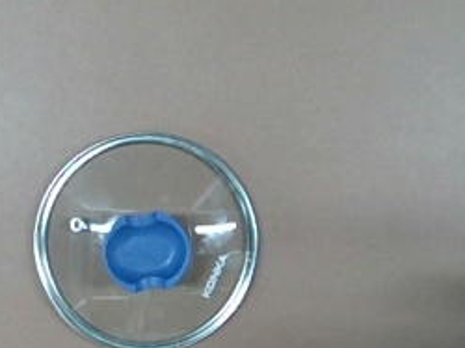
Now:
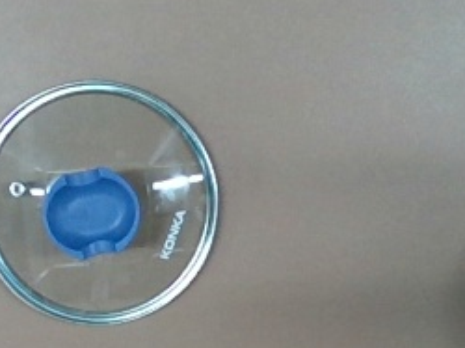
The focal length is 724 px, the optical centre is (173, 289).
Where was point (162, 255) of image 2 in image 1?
[203, 294]
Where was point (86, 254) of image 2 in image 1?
[138, 287]
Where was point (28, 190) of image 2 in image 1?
[87, 226]
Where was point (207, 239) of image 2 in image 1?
[244, 281]
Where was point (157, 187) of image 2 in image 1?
[200, 231]
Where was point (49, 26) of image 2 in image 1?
[116, 81]
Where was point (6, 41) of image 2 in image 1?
[77, 91]
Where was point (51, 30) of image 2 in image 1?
[118, 85]
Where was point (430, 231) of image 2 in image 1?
[446, 289]
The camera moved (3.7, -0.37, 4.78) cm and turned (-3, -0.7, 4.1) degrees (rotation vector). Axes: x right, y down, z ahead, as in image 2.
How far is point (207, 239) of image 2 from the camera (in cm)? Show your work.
Same point in image 1: (244, 281)
Lens distortion: small
Corrected for the turn = (244, 281) rotated by (3, 0.7, -4.1) degrees = (251, 238)
Disparity in x = 251 - 207 = 44 px
Pixels from centre = 251 - 173 = 78 px
Depth = (focal length * move right - pixels from centre * move ahead) / disparity = (724 * 3.7 - 78 * 4.78) / 44 = (2678.8 - 372.84) / 44 = 2305.96 / 44 = 52.4 cm
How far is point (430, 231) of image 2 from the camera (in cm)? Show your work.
Same point in image 1: (446, 289)
Lens distortion: small
Corrected for the turn = (446, 289) rotated by (3, 0.7, -4.1) degrees = (455, 231)
Disparity in x = 455 - 430 = 25 px
Pixels from centre = 455 - 173 = 282 px
Depth = (focal length * move right - pixels from centre * move ahead) / disparity = (724 * 3.7 - 282 * 4.78) / 25 = (2678.8 - 1347.96) / 25 = 1330.84 / 25 = 53.2 cm
